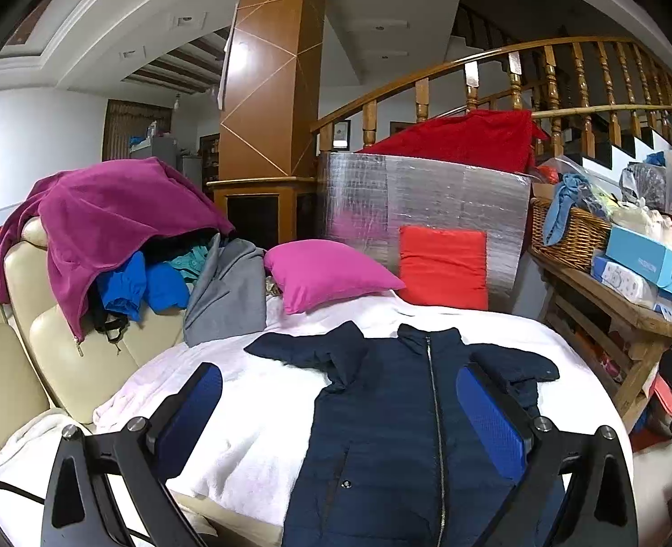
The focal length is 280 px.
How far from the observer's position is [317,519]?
27.6 centimetres

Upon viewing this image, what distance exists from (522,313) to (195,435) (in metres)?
1.575

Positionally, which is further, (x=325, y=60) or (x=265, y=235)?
(x=325, y=60)

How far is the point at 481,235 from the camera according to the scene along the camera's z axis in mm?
1152

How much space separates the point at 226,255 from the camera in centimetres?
96.1

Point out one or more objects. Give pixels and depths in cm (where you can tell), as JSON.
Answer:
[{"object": "cream sofa", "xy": [59, 350]}, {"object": "pink pillow", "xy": [329, 274], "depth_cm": 82.8}, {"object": "silver-wrapped box", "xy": [428, 202], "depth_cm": 120.2}, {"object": "red cushion", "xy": [443, 272], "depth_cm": 110.8}, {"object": "white blanket", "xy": [257, 436], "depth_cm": 43.0}, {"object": "navy quilted zip jacket", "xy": [396, 431], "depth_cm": 43.4}]

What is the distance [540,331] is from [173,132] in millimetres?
5767

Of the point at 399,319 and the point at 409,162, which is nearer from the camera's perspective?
the point at 399,319

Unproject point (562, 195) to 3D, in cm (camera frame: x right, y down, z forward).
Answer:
(79.9, -28.6, 70.2)

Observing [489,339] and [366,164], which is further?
[366,164]

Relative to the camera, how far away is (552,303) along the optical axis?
1.101 m

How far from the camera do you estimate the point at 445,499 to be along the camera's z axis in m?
0.290

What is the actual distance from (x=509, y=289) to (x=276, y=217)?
117.2 cm

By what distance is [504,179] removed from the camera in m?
1.041

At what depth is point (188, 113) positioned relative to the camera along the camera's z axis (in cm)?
424.5

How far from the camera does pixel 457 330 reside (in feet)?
2.367

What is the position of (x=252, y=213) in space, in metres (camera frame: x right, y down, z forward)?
(-0.376, -0.275, 1.195)

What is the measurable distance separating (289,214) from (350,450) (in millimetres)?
969
